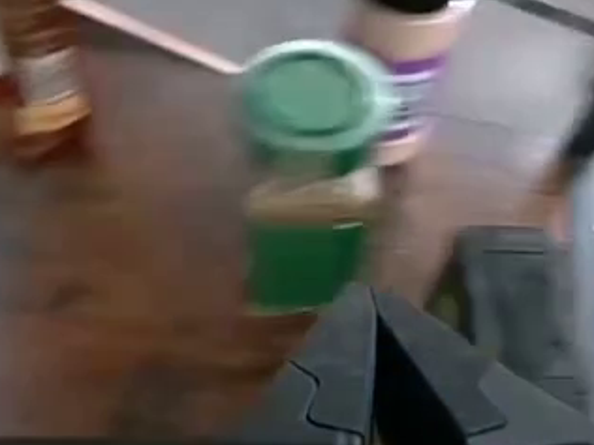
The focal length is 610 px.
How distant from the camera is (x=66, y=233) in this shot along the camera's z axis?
15.74 inches

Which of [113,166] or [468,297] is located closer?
[468,297]

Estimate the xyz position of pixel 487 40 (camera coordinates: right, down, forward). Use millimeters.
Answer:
(560, -535, 1749)

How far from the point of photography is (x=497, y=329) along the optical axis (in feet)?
0.829

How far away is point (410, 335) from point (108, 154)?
1.279 ft

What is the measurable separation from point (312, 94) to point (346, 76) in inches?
0.76

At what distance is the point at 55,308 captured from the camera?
37.1 centimetres

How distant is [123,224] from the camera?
1.331 ft

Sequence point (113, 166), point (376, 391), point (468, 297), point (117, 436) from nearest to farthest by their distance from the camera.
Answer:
point (376, 391)
point (468, 297)
point (117, 436)
point (113, 166)

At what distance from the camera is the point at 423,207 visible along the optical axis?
1.356 feet

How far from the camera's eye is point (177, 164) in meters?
0.434

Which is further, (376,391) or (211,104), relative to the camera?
(211,104)

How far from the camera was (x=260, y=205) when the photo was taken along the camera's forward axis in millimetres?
288

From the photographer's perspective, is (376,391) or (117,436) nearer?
(376,391)

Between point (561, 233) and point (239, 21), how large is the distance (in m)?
1.505

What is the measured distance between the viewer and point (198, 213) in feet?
1.352

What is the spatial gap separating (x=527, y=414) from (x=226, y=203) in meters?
0.364

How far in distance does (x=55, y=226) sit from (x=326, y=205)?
0.688ft

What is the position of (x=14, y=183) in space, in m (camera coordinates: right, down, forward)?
(-0.194, -0.027, 0.421)

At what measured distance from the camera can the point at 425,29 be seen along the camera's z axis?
30.7 cm

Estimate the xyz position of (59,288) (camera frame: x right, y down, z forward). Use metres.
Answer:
(-0.146, 0.040, 0.379)

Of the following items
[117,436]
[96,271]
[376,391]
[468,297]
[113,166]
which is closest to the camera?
[376,391]

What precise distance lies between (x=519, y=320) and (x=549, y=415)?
0.681ft
